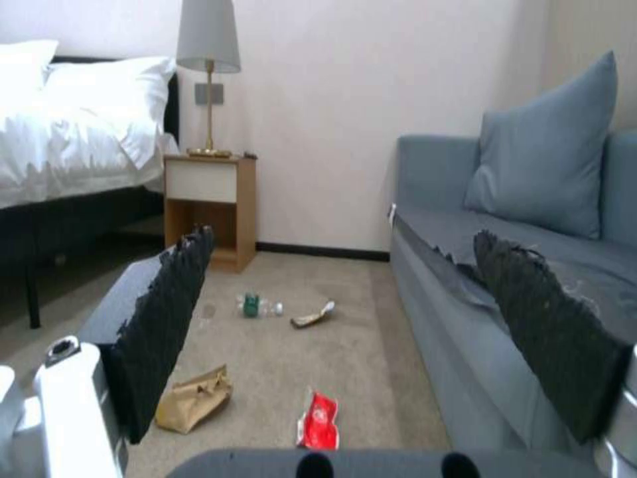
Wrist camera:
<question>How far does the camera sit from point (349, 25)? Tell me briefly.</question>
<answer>Depth: 1.86 m.</answer>
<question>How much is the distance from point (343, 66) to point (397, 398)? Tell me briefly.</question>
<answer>Roughly 1.48 m.</answer>
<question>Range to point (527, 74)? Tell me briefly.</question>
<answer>1.81 m or so.</answer>
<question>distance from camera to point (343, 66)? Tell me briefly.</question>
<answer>I'd estimate 1.90 m.</answer>
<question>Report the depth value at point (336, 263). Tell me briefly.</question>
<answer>Around 1.93 m.</answer>
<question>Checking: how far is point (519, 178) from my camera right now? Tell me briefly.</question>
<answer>The depth is 1.37 m.</answer>
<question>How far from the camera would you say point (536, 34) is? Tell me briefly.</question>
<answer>It's roughly 1.78 m from the lens.</answer>
